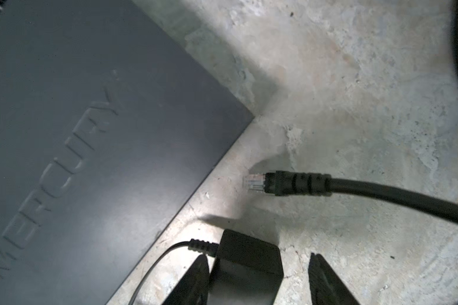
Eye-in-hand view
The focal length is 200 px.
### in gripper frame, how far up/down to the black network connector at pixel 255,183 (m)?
up by 0.022

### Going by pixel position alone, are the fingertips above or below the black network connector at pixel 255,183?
below

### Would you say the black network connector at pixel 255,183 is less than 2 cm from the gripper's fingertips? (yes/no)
no

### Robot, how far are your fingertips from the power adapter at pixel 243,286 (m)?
0.010

